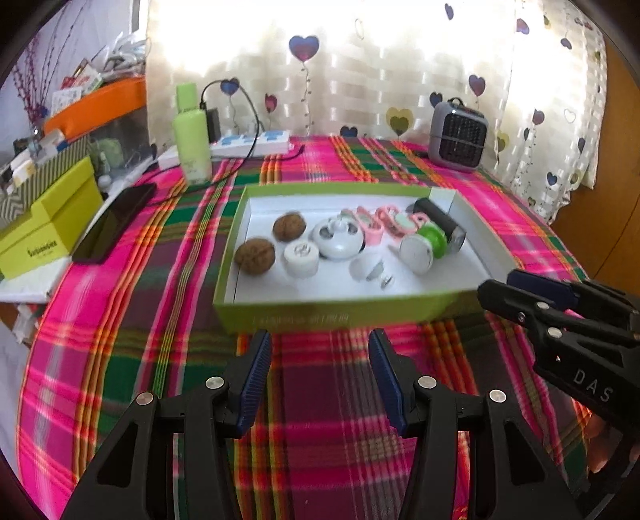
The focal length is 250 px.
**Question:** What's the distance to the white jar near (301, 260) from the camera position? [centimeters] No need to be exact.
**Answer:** About 18 centimeters

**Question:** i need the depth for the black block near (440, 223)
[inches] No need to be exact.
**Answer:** About 9 inches

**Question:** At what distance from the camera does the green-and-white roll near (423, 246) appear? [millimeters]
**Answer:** About 183 millimeters

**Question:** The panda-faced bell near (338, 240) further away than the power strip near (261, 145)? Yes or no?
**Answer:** No

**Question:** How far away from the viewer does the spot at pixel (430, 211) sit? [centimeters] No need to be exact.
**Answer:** About 23 centimeters

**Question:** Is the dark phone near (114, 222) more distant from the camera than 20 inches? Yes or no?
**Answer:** No

